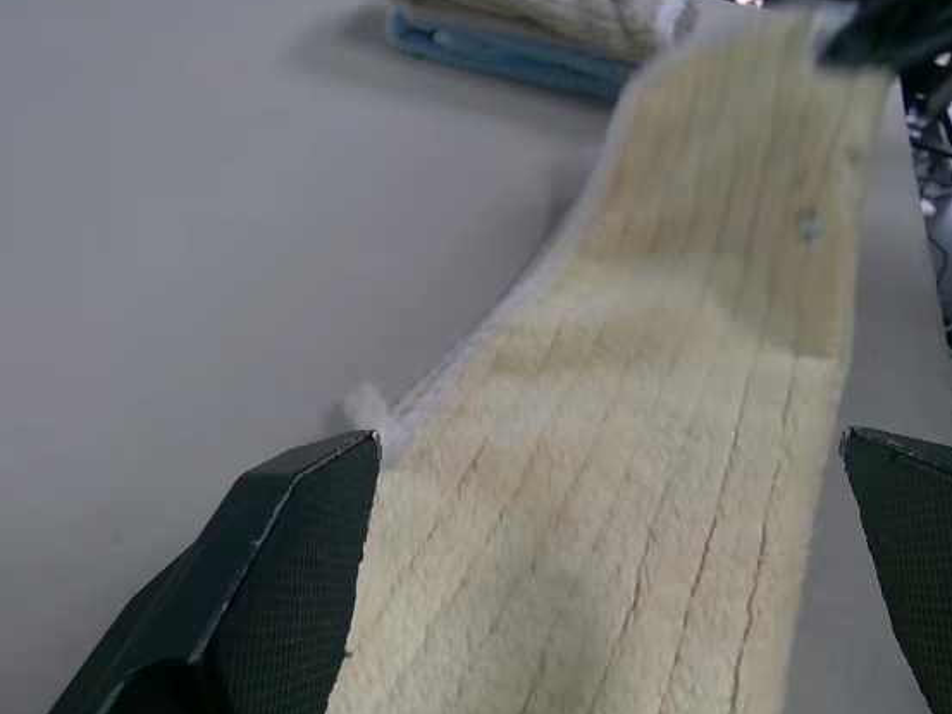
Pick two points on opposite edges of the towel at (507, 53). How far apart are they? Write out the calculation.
True size ≈ 2.3 cm
Edges: (503, 76), (512, 35)
Size in pixels = √((512 − 503)² + (76 − 35)²) = 42 px
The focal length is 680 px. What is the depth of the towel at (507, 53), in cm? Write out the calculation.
Depth = focal length × true size ÷ size in pixels = 680 × 2.3 ÷ 42 = 37.2 cm
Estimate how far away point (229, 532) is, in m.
0.067
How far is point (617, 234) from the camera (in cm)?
25.7
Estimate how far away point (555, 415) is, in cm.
19.0
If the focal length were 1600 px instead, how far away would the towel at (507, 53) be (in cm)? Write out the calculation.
Depth = focal length × true size ÷ size in pixels = 1600 × 2.3 ÷ 42 = 87.6 cm
